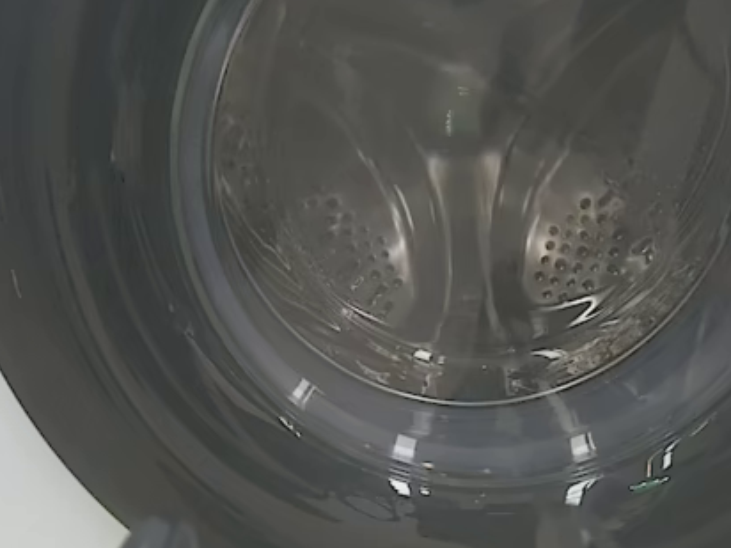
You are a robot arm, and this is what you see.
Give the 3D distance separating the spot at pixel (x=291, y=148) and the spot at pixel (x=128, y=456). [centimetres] 16.6 centimetres
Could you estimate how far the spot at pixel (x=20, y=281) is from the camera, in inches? 15.2 inches
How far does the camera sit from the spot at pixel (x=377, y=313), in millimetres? 459 millimetres
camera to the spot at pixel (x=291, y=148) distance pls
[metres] 0.421 metres
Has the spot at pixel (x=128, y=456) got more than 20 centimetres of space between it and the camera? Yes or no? Yes
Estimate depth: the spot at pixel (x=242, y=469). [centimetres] 42.8 centimetres
